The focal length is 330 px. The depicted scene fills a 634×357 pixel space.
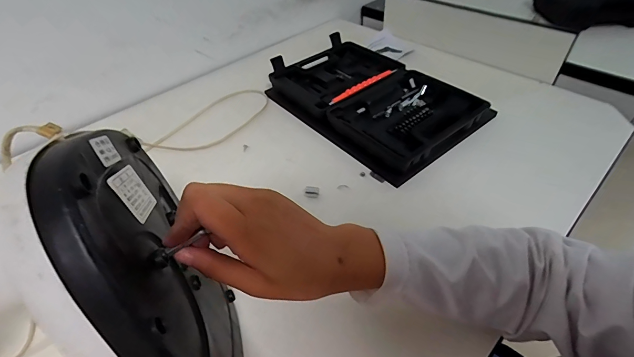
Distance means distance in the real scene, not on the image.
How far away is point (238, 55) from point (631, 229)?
182.2cm

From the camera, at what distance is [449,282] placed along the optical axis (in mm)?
263

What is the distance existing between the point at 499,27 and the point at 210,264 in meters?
0.686

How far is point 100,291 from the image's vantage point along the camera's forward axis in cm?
15.8

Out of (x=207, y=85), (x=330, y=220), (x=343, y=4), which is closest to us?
(x=330, y=220)

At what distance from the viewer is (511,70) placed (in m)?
0.661

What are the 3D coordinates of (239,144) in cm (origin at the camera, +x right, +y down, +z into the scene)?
(-12.7, -5.7, 55.2)

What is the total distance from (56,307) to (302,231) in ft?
0.438

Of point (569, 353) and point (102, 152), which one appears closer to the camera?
point (102, 152)

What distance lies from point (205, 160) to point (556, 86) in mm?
641

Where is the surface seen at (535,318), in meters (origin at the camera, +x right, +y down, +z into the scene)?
(0.182, 0.116, 0.278)

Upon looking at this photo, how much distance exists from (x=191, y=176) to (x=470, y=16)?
638 mm

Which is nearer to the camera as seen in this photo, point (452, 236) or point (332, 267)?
point (332, 267)

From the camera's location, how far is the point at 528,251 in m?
0.284

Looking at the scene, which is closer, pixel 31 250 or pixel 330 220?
pixel 31 250

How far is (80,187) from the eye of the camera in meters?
0.168

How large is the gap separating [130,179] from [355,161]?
1.093 feet

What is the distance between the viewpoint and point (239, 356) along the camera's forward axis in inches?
11.36

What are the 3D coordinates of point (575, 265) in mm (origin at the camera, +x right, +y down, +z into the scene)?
(208, 70, 269)

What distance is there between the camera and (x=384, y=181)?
47.3 centimetres

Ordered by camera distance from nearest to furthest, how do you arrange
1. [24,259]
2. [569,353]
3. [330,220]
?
[24,259], [569,353], [330,220]

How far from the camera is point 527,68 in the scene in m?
0.638

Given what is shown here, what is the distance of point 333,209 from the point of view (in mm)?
454
